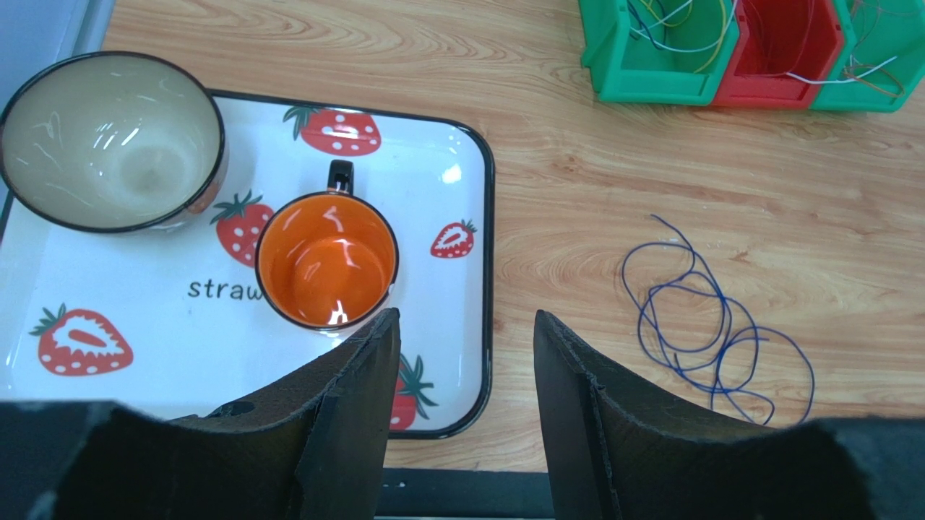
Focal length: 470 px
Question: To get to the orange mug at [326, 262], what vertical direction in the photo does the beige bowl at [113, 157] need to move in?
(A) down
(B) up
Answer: (A) down

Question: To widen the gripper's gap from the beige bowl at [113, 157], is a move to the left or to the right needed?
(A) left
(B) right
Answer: (B) right

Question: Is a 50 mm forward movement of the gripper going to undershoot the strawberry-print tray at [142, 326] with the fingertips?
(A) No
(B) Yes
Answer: (B) Yes

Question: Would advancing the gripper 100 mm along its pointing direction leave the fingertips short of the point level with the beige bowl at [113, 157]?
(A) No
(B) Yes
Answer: (B) Yes

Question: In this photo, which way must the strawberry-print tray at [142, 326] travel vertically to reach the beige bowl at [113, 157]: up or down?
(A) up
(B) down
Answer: (A) up

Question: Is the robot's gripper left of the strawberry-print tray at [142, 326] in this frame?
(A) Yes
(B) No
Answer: (B) No

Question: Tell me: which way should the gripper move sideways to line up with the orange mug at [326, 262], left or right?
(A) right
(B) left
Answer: (B) left

